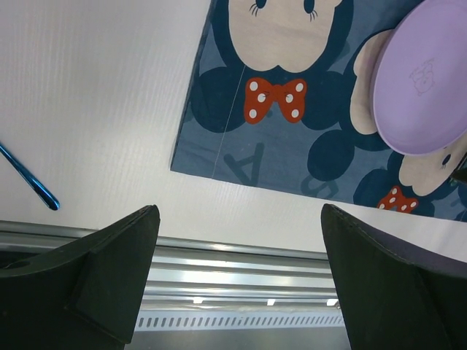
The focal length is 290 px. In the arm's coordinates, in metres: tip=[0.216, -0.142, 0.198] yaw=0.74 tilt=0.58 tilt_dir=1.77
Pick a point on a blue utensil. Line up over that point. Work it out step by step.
Blue utensil: at (30, 179)
Where the gripper would land: (186, 134)
Offset right in the picture ~ -0.160 m
Offset up in the picture ~ -0.034 m
Picture right, in the arm's axes = (cos(yaw), sin(yaw)) = (cos(0.74), sin(0.74)) = (0.738, 0.674)
Picture up, in the arm's axes = (-sin(yaw), cos(yaw)) = (-0.674, 0.738)
Move = offset right * picture right + offset up * picture up = -0.160 * (0.738, 0.674) + (-0.034) * (-0.674, 0.738) = (-0.095, -0.133) m
Goal = tip + move = (0.216, -0.142) + (-0.095, -0.133) = (0.121, -0.275) m
Distance to move = sqrt((-0.095)**2 + (-0.133)**2) = 0.163 m
Lined up before moving (within 0.02 m)? 0.163 >= 0.02, so no
